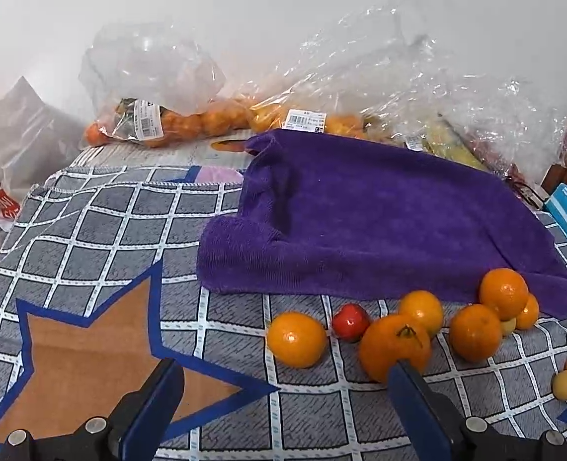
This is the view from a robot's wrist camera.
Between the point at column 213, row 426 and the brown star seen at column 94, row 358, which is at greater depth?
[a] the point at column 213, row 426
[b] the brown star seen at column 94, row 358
b
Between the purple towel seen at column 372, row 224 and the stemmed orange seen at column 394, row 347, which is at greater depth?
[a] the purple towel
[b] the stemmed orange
a
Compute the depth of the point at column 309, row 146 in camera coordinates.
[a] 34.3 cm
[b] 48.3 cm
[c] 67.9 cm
a
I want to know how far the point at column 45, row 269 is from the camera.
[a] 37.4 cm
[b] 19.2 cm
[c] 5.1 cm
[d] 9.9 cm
b
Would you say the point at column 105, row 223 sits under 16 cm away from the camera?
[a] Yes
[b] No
b
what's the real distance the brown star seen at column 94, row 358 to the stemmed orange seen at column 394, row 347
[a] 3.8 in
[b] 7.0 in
b
